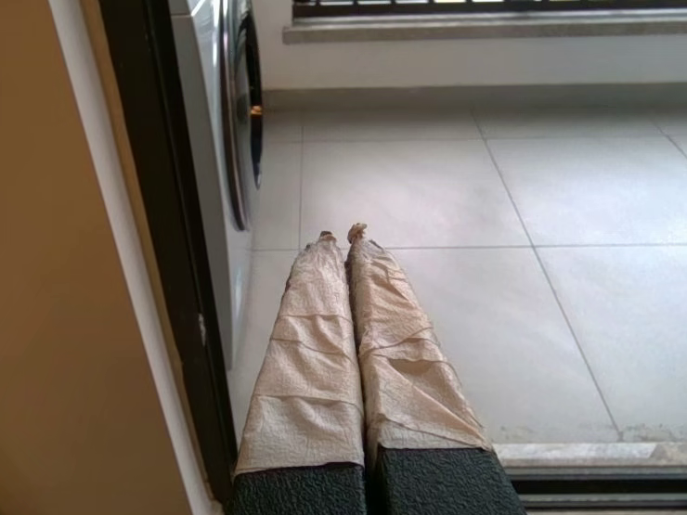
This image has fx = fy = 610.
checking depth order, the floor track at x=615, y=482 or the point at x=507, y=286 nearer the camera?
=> the floor track at x=615, y=482
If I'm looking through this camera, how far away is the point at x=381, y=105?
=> 2.40 m
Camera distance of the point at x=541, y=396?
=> 1.33 m
